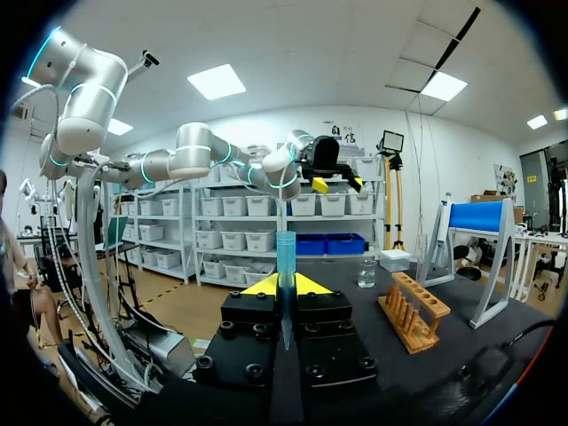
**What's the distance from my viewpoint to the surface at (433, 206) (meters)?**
2.26

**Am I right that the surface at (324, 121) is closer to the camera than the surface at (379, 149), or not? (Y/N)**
N

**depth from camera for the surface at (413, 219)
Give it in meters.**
2.31

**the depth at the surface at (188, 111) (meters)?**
2.47

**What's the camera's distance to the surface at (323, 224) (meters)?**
2.54

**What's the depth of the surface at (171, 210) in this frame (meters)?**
2.30

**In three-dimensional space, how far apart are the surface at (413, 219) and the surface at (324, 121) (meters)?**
1.98

